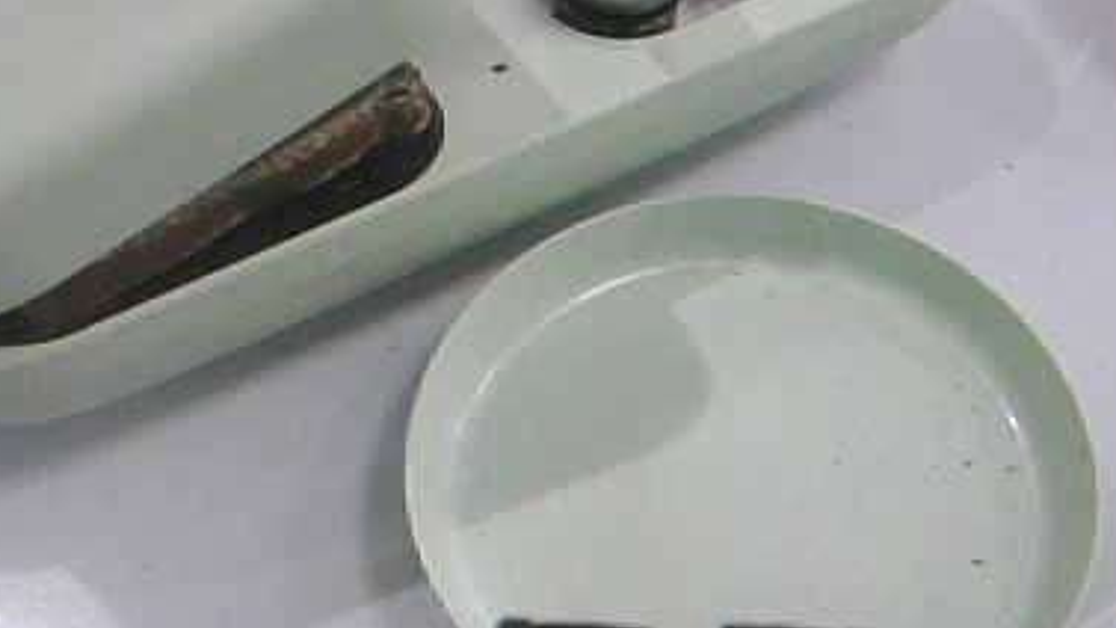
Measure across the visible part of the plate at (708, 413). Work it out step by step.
Real size ≈ 18.4 cm
Opposite edges: (415, 406), (1098, 506)
Size in the image = √((1098 − 415)² + (506 − 406)²) = 690 px
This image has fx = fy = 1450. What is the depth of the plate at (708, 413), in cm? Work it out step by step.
Depth = focal length × real size / size in the image = 1450 × 18.4 / 690 = 38.7 cm
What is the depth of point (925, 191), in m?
0.475
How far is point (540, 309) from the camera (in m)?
0.424
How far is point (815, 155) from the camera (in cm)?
48.2
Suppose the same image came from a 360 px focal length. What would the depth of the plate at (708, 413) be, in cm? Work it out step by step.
Depth = focal length × real size / size in the image = 360 × 18.4 / 690 = 9.6 cm
